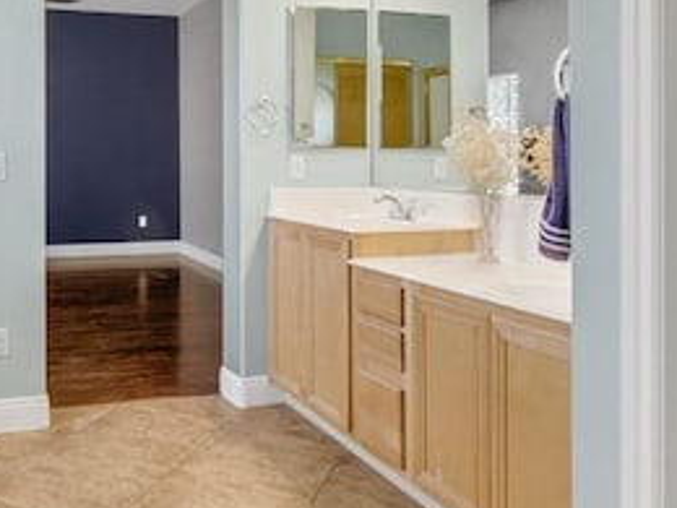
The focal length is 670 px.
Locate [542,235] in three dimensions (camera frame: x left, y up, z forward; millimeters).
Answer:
(-610, 83, 2420)

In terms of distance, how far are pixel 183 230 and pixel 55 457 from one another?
4.99 m

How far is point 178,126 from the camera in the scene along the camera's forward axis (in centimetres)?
729

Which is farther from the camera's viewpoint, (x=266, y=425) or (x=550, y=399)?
(x=266, y=425)

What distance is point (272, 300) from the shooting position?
129 inches

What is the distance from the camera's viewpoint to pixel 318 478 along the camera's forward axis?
2678 millimetres

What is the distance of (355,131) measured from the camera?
11.3ft

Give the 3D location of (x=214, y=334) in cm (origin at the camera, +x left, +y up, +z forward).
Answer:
(82, -51, 441)

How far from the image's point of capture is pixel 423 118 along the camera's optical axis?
10.8 feet

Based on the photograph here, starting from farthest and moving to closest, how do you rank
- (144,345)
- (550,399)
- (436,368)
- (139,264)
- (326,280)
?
(139,264) → (144,345) → (326,280) → (436,368) → (550,399)

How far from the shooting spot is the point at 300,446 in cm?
293

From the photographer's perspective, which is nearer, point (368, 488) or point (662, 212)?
point (662, 212)

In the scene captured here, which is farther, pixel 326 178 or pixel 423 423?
pixel 326 178

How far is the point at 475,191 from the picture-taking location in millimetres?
2792

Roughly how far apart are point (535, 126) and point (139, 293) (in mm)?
3636

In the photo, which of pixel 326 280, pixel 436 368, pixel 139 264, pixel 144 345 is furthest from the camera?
pixel 139 264

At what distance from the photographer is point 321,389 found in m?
2.95

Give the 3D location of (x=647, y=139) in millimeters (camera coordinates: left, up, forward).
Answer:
(-547, 230, 1431)

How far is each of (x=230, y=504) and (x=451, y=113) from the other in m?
1.83

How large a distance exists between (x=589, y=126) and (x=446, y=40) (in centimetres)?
170

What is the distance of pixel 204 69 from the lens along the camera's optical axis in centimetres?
657

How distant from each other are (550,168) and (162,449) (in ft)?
5.77

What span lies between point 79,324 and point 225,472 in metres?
2.21
